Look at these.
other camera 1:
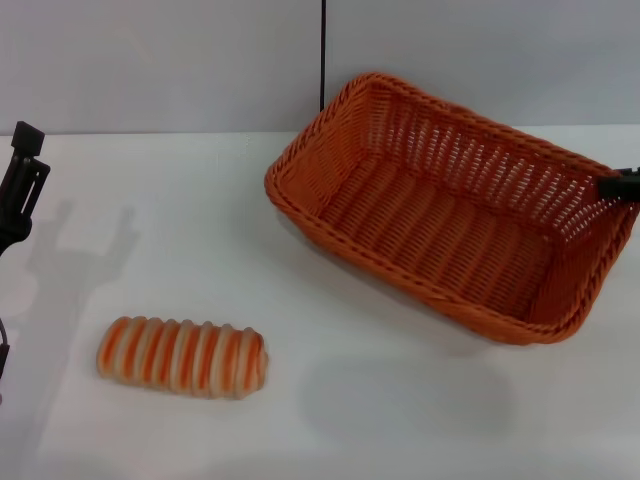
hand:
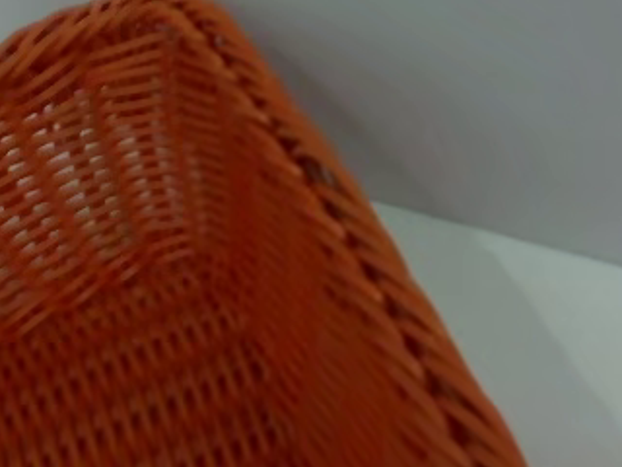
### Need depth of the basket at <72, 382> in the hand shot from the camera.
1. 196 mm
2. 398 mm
2.

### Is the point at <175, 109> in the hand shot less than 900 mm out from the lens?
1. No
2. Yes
2.

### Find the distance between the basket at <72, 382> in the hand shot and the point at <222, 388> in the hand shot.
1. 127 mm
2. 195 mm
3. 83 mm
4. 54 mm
4.

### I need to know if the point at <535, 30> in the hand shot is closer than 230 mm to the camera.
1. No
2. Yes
1.

